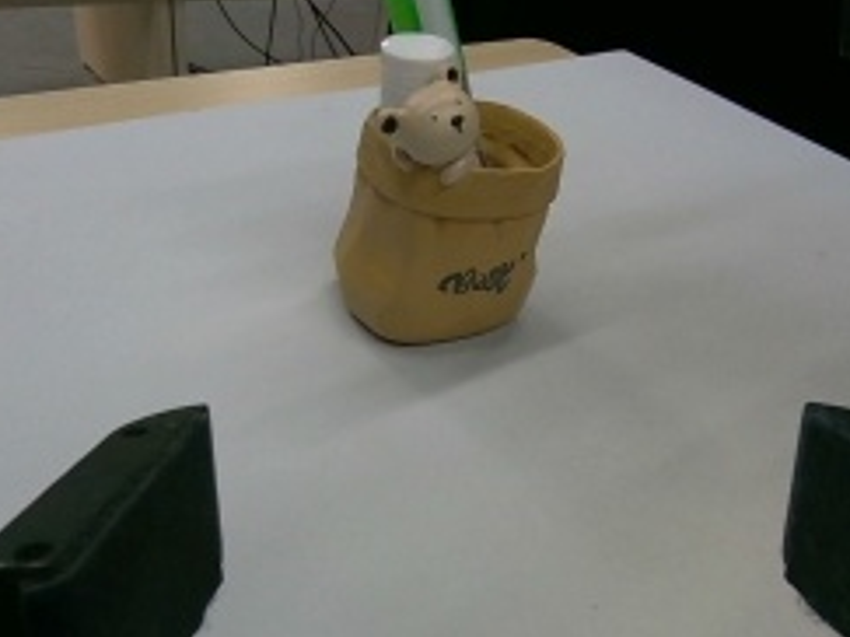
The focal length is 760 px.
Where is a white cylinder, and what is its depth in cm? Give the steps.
Position in the image: (414, 50)
Opposite edges: (383, 70), (442, 70)
Size in the image = 442 - 383 = 59 px
Physical size ≈ 2.1 cm
Distance from the camera = focal length * physical size / size in the image = 760 * 2.1 / 59 = 27.1 cm
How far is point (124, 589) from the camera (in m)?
0.066
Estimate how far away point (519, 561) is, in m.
0.242
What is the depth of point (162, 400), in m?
0.268
